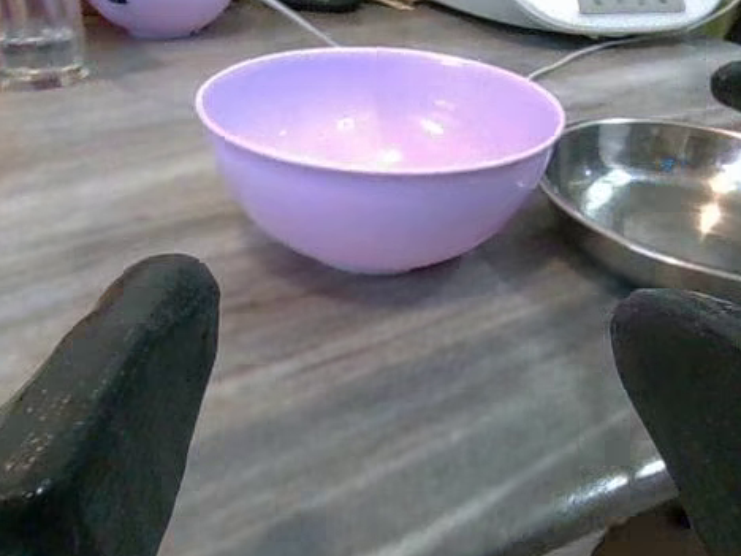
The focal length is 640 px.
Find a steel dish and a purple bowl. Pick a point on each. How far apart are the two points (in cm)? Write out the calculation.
Steel dish: pixel (725, 208), depth ≈ 29.9 cm
Purple bowl: pixel (379, 144), depth ≈ 30.7 cm
Offset in the image plane ≈ 16.6 cm
Depth offset = 30.7 − 29.9 = 0.8 cm
Total distance = √(offset in the image plane² + depth offset²) = √(16.6² + 0.8²) = 16.6 cm
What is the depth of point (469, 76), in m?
0.295
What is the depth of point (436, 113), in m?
0.303
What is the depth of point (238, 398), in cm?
19.8
